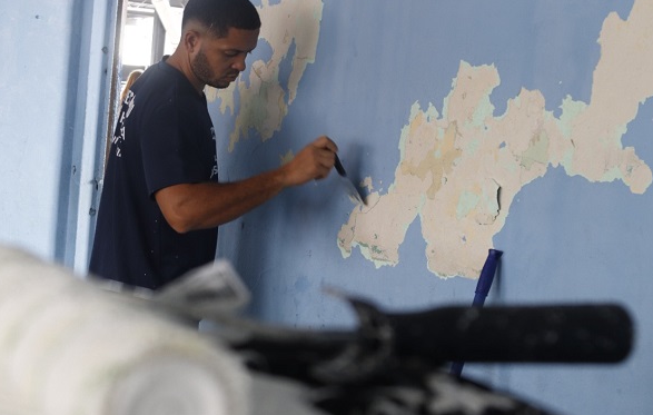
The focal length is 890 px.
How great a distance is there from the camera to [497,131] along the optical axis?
2090 mm

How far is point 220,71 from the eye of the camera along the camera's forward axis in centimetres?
260

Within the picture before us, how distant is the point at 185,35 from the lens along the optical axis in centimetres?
257

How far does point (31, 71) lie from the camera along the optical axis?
379cm

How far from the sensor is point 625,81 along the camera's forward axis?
1847 millimetres

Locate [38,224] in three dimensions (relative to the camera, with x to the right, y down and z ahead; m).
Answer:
(-1.26, 0.07, 3.89)

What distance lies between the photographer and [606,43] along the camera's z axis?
6.19 ft

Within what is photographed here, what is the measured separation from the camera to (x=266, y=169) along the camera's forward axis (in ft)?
9.29

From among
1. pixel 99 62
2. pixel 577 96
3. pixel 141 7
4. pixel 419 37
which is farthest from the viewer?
pixel 141 7

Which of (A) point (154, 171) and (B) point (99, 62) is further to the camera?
(B) point (99, 62)

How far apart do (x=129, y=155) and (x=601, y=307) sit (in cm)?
194

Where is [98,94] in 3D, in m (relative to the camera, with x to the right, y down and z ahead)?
(-0.99, -0.49, 3.88)

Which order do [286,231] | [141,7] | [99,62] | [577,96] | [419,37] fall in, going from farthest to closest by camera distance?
[141,7], [99,62], [286,231], [419,37], [577,96]

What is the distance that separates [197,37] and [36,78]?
153 cm

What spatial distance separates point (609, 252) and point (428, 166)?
54cm

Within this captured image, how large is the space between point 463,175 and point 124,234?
38.8 inches

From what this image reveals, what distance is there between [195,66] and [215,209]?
0.50 meters

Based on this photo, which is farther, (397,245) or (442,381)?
(397,245)

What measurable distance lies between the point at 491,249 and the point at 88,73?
236 cm

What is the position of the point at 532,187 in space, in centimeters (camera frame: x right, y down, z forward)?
(47, -5, 202)

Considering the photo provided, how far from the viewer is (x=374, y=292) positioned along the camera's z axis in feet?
7.95

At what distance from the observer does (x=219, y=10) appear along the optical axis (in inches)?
99.6
